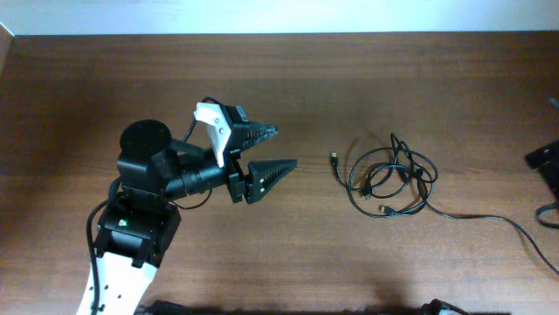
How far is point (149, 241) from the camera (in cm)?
46.4
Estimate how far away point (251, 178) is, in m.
0.515
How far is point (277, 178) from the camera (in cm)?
55.7
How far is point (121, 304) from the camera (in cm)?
44.1
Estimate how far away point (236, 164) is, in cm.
57.8
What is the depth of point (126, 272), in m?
0.451
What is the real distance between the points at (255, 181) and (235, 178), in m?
0.027
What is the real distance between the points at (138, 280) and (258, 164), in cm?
19.7
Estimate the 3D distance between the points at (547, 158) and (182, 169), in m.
0.480
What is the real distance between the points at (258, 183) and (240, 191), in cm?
3.3
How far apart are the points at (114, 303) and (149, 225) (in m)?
0.091
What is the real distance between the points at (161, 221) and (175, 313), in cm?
29.0
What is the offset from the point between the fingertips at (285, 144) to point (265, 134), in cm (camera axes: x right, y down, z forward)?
-3.0, -1.7, 2.2
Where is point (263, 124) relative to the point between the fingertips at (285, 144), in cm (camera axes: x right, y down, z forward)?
-3.2, -3.0, 0.8
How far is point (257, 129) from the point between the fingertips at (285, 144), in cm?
4.8
